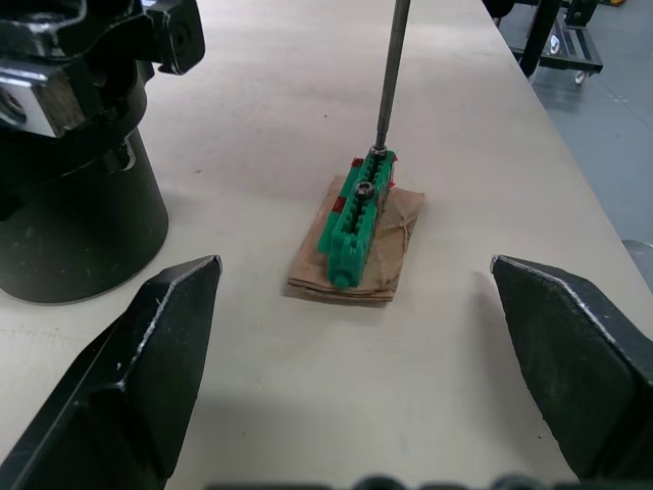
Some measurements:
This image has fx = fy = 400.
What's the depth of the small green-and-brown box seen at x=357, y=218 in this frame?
10.2 centimetres.

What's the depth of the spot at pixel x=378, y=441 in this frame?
8.2 centimetres.

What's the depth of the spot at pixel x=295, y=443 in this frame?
8.1 centimetres.

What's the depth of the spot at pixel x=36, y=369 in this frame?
9.0 centimetres.

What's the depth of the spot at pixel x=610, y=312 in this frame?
6.5 centimetres.

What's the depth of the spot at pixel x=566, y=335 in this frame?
6.9 centimetres.

